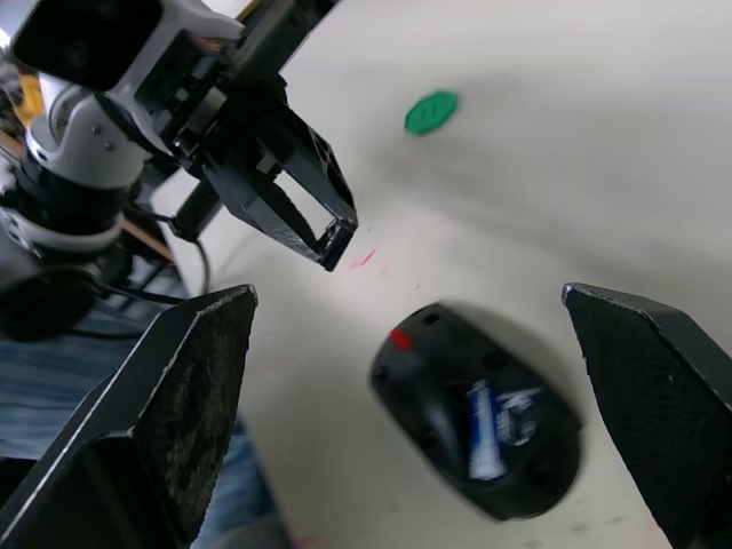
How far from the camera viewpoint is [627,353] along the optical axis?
0.257 feet

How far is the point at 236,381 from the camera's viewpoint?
0.292 ft

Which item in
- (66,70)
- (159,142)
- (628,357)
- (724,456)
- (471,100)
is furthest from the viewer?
(471,100)

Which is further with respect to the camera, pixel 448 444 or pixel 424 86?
pixel 424 86

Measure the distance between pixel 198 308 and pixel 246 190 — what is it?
0.099m

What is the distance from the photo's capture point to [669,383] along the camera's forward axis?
6.7 centimetres

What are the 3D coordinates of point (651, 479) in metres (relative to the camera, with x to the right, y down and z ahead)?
(0.048, 0.034, 0.073)

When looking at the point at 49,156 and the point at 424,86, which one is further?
the point at 424,86

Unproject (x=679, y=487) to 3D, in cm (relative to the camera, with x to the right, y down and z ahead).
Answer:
(4.8, 3.2, 6.6)

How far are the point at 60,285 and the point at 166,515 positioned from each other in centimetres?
30.2

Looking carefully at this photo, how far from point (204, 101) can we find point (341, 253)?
0.078 metres

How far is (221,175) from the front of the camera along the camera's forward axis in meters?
0.173

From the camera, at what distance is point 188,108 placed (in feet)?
0.556

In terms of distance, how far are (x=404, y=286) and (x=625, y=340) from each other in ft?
0.641

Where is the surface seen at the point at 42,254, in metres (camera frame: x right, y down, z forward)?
(-0.208, -0.013, 0.289)

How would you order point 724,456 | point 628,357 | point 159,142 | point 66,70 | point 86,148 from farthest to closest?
point 86,148 → point 159,142 → point 66,70 → point 628,357 → point 724,456

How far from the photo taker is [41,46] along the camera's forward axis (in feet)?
0.474

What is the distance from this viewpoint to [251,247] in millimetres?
404

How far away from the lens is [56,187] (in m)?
0.261

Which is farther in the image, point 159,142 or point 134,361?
point 159,142

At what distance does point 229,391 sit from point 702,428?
7.6 cm

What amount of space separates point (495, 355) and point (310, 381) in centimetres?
12.4

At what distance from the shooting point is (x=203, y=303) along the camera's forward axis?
0.079 m
